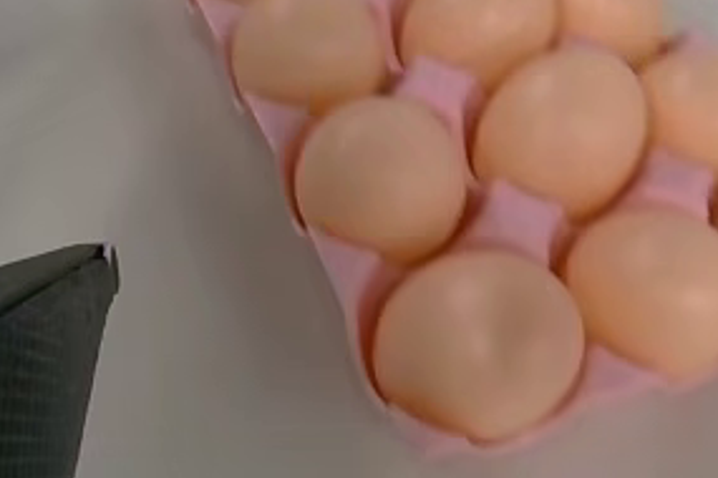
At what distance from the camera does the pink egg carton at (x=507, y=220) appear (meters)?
About 0.226 m
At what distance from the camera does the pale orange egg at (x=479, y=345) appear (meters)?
About 0.197 m
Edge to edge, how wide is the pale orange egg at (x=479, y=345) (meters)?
About 0.042 m
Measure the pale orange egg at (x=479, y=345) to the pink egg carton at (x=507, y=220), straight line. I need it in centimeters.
About 3.9 cm
